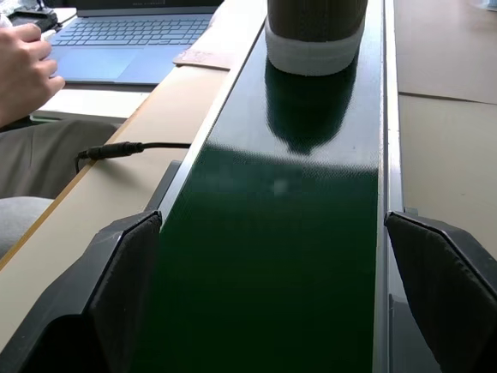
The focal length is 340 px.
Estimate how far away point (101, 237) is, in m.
0.08
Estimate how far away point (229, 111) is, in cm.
19.1
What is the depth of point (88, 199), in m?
0.23
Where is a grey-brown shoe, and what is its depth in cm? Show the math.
Pixel: (314, 36)
Edges: (266, 38), (361, 38)
Size in the image = 361 - 266 = 95 px
Real size ≈ 5.7 cm
Depth = focal length * real size / size in the image = 340 * 5.7 / 95 = 20.4 cm
